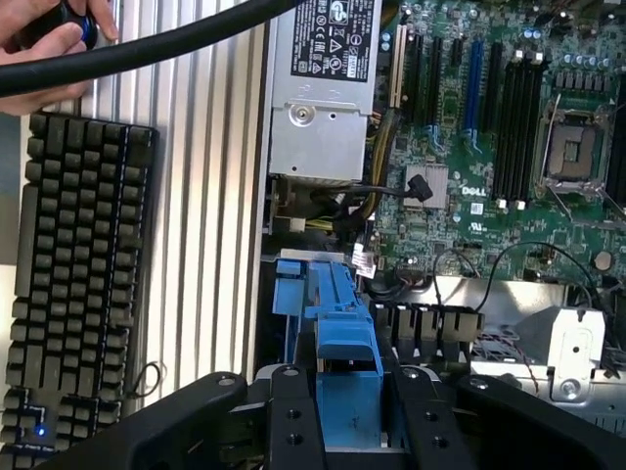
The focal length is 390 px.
(1) The surface at (x=554, y=206) — depth, in cm? Answer in a sentence.
Solution: The camera's distance to the surface at (x=554, y=206) comes out to 41.7 centimetres.
(2) Which one is more distant from the lens: the surface at (x=359, y=270) or the surface at (x=329, y=369)? Answer in a sentence.
Solution: Given the surface at (x=359, y=270) and the surface at (x=329, y=369), the farther one from the lens is the surface at (x=359, y=270).
(3) I want to know how far the surface at (x=47, y=42) is from the camera. Answer in cm. Answer in a sentence.
Solution: The camera is separated from the surface at (x=47, y=42) by 33.4 centimetres.
(4) How far from the camera would you say the surface at (x=53, y=287) is, in cm? Answer in a sentence.
Solution: Looking through the camera, the surface at (x=53, y=287) is about 39.7 centimetres away.
(5) What is the distance between the camera and the surface at (x=351, y=96), in cm? Answer in a sentence.
Solution: The surface at (x=351, y=96) appears at a camera distance of 25.5 centimetres.
